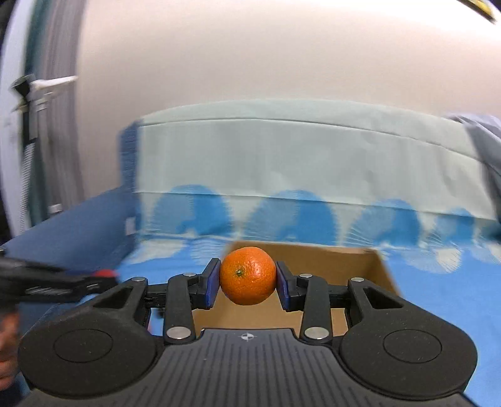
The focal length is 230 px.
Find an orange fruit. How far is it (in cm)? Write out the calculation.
Position in the image: (247, 271)
Edge pixels: (247, 247), (247, 305)
Span in pixels = 305 − 247 = 58 px
True span ≈ 3.2 cm
Distance from the camera = focal length × true span / span in pixels = 230 × 3.2 / 58 = 12.7 cm
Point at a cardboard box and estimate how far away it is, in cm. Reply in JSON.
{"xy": [336, 265], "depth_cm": 41.7}
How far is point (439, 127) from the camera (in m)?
0.549
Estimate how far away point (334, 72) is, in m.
0.678
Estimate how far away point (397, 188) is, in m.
0.596
